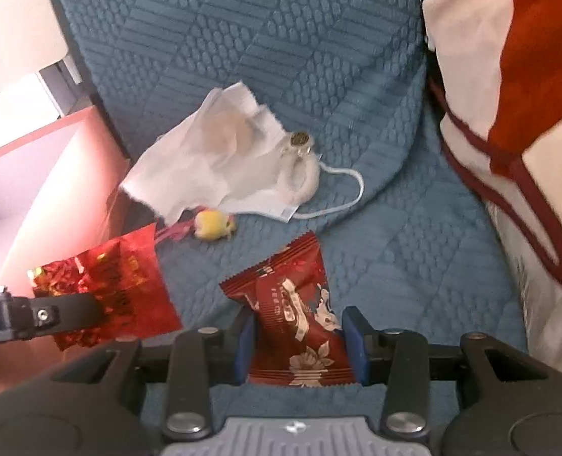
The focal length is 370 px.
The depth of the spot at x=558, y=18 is 6 inches.
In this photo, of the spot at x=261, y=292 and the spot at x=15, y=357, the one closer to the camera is the spot at x=261, y=292.
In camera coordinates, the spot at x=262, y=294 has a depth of 6 inches.
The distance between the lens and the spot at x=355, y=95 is 14 inches.
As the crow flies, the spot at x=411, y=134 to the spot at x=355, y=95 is 3 inches.
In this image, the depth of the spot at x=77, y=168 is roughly 13 inches.
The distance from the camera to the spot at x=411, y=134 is 13 inches.
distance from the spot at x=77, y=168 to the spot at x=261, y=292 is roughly 11 inches
